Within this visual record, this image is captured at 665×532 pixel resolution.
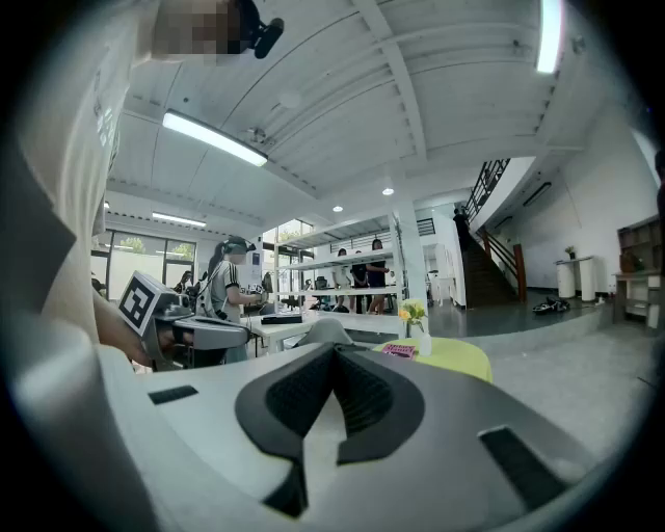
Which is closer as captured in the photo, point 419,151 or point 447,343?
point 447,343

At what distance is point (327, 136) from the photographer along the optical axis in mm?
1673

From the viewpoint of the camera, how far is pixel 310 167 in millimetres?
2247

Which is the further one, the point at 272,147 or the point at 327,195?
the point at 327,195

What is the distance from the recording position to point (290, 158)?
2.00m

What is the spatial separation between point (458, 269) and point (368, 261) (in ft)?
8.03

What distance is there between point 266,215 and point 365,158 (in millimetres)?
2796

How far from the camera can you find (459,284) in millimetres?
3041

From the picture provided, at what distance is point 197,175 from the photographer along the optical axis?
1.87m

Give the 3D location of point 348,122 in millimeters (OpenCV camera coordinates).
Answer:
(172, -1642, 1460)

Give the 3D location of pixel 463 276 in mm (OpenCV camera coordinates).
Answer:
(2971, 335, 2959)

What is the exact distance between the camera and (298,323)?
1.45 m

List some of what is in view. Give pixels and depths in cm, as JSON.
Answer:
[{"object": "flowers", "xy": [413, 311], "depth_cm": 70.5}]

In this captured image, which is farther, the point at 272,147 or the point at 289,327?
the point at 272,147

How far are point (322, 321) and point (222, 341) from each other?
4.476 feet

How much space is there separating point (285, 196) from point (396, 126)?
7.782ft

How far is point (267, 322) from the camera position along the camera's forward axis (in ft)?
4.54

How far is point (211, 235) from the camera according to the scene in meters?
4.41
